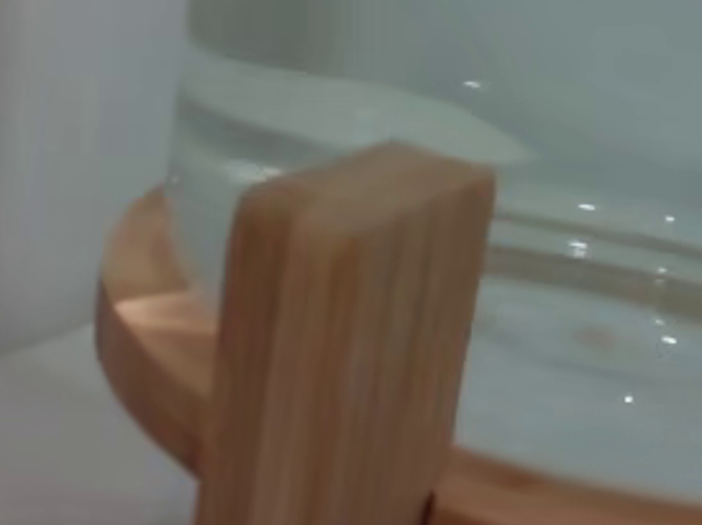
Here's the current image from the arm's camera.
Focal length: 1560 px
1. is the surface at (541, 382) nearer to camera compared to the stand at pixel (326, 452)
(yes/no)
No.
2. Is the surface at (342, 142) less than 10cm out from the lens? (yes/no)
No.
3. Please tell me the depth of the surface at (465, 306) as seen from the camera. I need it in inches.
7.0in.
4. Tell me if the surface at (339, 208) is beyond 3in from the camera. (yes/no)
Yes.
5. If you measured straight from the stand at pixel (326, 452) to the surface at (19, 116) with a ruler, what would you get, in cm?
28.6cm.
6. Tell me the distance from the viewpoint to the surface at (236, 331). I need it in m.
0.160m.
